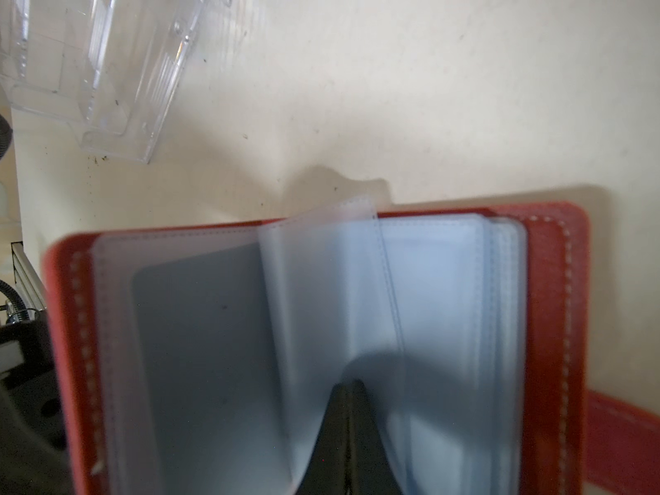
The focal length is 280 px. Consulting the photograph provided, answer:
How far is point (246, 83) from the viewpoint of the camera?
107 millimetres

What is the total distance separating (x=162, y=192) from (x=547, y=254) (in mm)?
171

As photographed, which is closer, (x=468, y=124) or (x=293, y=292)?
(x=468, y=124)

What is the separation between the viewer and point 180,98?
13.5cm

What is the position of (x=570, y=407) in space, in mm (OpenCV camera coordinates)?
(55, 34, 61)

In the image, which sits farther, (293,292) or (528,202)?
(293,292)

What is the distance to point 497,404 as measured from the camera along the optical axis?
0.223ft

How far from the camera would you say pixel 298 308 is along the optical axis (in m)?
0.096

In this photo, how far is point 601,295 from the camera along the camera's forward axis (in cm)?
5.7

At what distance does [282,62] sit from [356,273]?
0.072m

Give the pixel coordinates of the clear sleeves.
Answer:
[328, 279]

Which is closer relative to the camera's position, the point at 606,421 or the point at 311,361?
the point at 606,421

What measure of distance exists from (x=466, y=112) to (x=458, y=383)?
0.064 metres

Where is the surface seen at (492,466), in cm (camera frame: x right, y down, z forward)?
(4.2, 5.3, 7.0)

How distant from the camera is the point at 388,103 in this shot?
76mm

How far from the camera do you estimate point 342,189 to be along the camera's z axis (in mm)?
89

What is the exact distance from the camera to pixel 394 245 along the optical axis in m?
0.077
